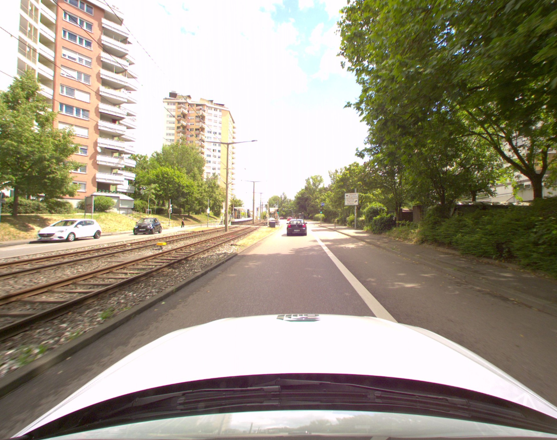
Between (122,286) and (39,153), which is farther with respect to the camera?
(39,153)

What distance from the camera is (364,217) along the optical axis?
80.1 feet

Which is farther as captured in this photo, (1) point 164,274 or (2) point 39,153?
(2) point 39,153

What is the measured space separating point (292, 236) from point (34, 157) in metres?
20.8

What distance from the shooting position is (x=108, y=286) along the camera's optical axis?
6.39 meters

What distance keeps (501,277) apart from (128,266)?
1050 cm

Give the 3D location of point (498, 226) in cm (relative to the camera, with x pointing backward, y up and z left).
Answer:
(-751, -19, -674)

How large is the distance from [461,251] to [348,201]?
19886 millimetres

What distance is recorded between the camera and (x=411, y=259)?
29.2ft

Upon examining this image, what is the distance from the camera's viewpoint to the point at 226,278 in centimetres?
658

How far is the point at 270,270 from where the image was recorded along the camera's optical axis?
7.43 m

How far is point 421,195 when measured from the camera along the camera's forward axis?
12.3 metres

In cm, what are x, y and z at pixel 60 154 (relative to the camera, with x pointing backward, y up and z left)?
(-2051, 485, 1625)

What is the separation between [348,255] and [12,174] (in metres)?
24.2

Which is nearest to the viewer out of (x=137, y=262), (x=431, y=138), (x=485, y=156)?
(x=431, y=138)

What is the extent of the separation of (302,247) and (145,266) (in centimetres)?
699

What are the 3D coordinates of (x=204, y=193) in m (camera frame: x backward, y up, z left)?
(-61.38, 6.21, 16.95)

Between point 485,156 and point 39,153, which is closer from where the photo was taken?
point 485,156

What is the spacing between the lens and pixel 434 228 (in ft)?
37.2

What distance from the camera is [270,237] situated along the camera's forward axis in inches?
818

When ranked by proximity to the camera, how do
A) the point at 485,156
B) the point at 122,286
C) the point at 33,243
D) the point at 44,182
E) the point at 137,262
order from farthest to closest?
1. the point at 44,182
2. the point at 33,243
3. the point at 485,156
4. the point at 137,262
5. the point at 122,286

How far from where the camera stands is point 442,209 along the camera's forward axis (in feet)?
37.6

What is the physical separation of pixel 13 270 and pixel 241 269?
7.13 m
